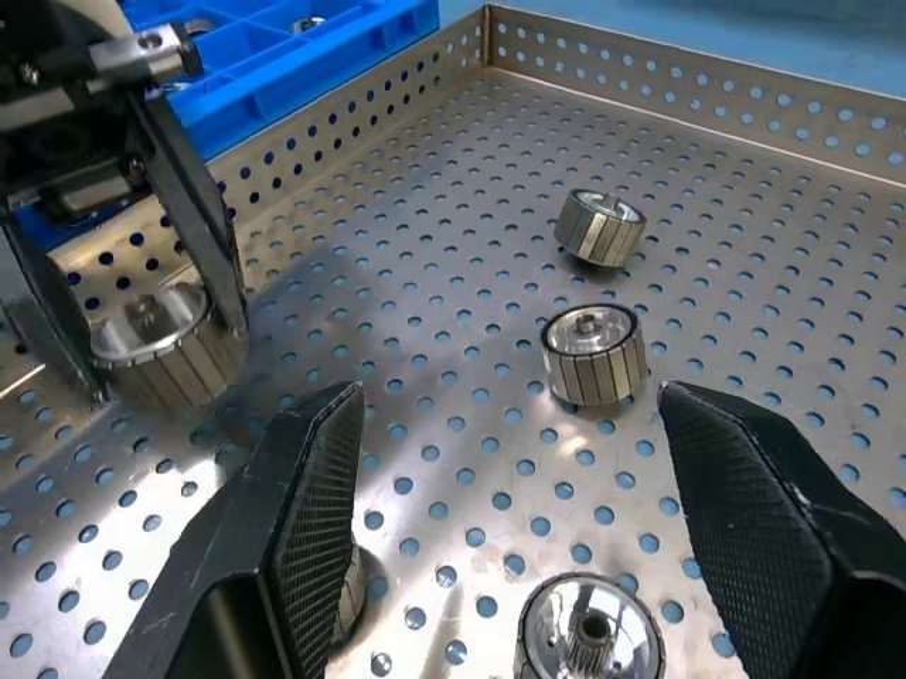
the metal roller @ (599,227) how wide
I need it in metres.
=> Around 0.034 metres
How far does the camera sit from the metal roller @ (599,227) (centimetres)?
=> Around 23.6 centimetres
